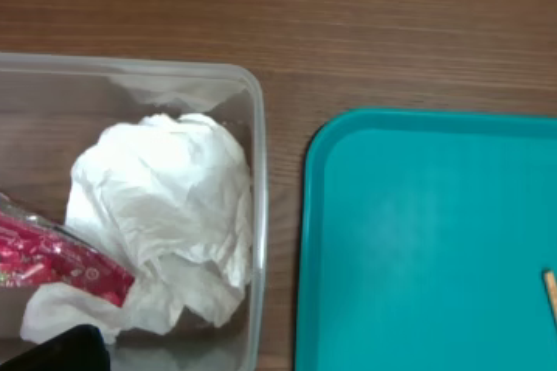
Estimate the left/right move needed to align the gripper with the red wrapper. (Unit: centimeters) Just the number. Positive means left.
22.6

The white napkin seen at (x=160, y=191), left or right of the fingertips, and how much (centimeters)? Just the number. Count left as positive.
13.1

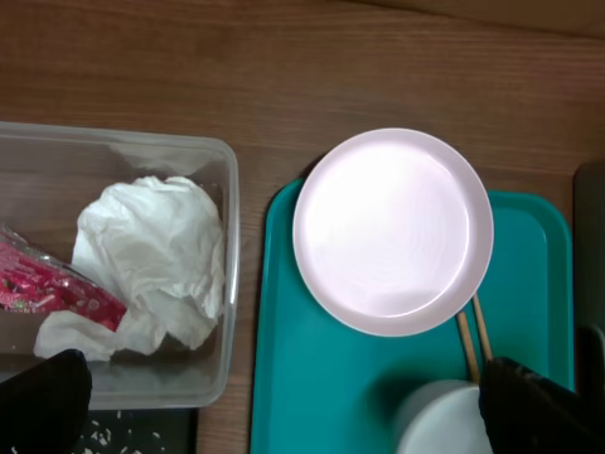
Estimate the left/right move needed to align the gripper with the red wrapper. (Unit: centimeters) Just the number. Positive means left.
21.6

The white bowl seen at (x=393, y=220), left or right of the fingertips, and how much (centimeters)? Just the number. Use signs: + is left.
-10.1

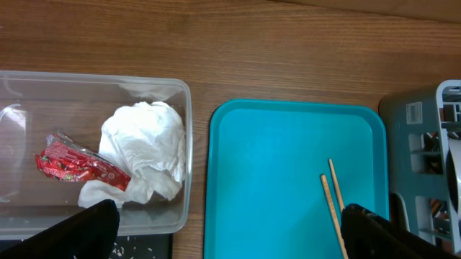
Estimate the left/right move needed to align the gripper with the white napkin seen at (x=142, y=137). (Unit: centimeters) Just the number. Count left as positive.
13.1

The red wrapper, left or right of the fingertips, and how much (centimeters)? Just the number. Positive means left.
22.6

